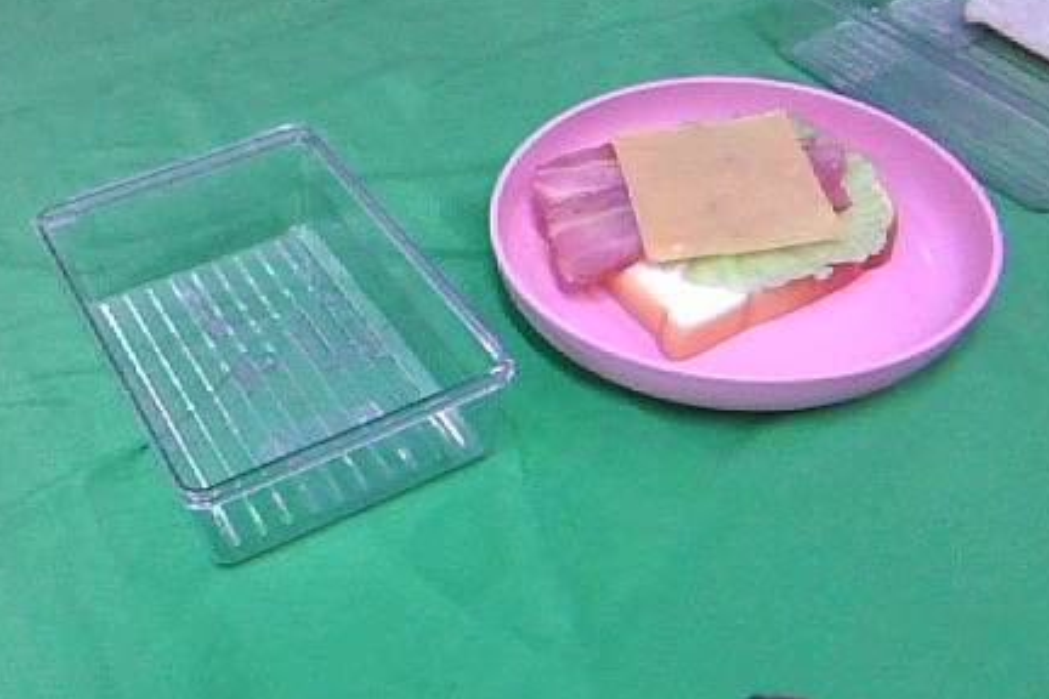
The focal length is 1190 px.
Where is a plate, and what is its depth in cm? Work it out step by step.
Position in the image: (877, 331)
Endpoints: (494, 242), (1001, 242)
Apparent span = 1001 - 494 = 507 px
Real span ~ 20.6 cm
Depth = focal length * real span / apparent span = 1190 * 20.6 / 507 = 48.4 cm
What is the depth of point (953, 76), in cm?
56.4
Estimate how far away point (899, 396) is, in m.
0.482
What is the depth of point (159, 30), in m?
0.709
